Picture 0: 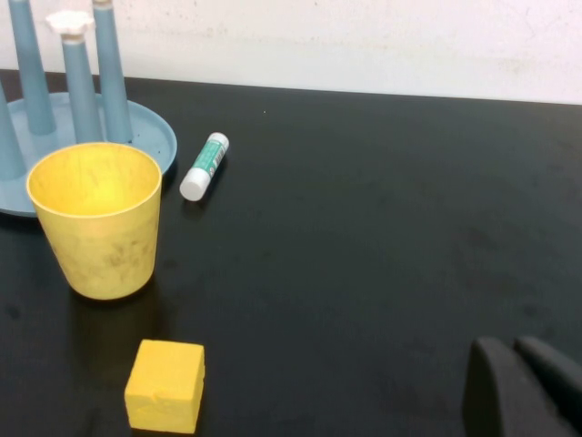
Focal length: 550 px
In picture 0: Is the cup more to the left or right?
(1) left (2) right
1
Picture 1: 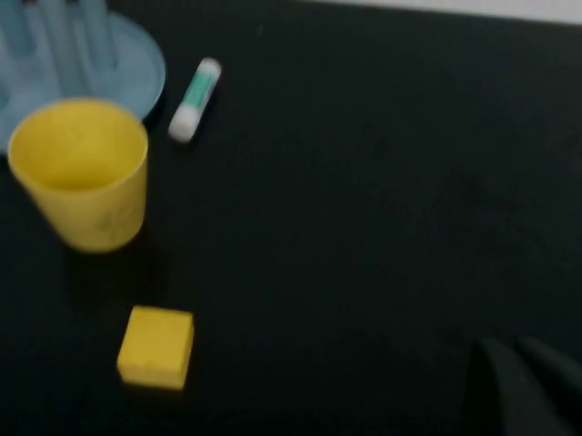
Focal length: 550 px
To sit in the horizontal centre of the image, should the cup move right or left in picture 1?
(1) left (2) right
2
